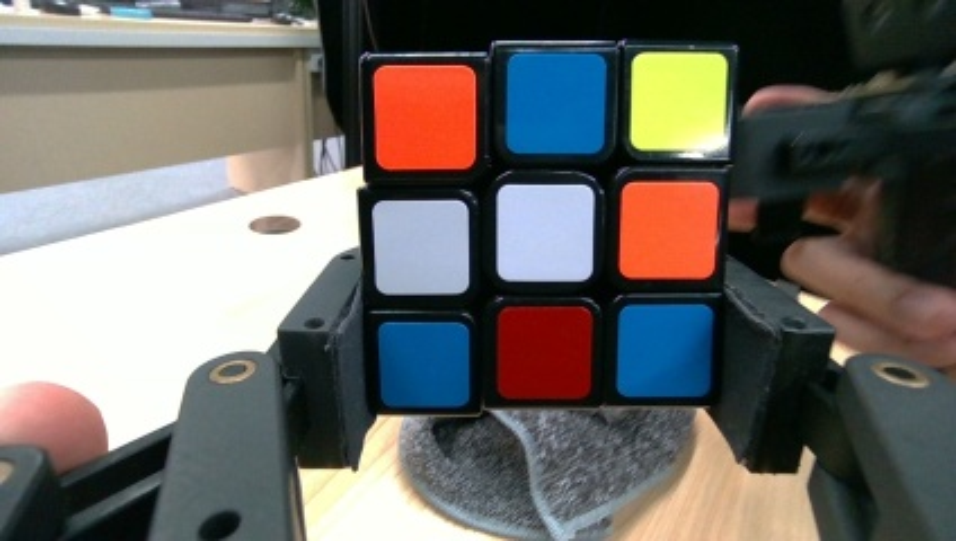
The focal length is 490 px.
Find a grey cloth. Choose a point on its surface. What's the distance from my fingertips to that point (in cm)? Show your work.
Where the fingertips would meet: pixel (521, 279), depth ≈ 11.2 cm
Grey cloth: pixel (540, 467), depth ≈ 21.1 cm
Forward = object depth - fingertip depth = 21.1 - 11.2 = 9.9 cm
Right of the fingertips ≈ 1.7 cm
Down from the fingertips ≈ 8.3 cm
Total distance = √(forward² + right² + down²) = √(9.9² + 1.7² + 8.3²) = 13.0 cm
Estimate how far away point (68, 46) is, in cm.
121.4
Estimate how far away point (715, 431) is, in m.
0.292
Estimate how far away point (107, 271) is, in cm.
37.5
